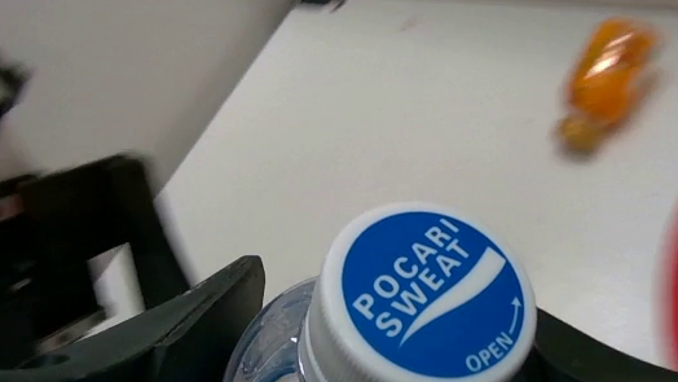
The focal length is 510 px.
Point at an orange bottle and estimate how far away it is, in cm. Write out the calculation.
Location: (607, 84)
Opposite edges: (576, 69), (638, 101)
Size in pixels = sqrt((638 - 576)^2 + (101 - 69)^2) = 70 px
Real size: about 6.9 cm
Depth = focal length * real size / size in pixels = 510 * 6.9 / 70 = 50.3 cm
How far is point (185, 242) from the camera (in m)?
0.721
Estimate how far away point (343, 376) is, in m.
0.074
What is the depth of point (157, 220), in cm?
28.2
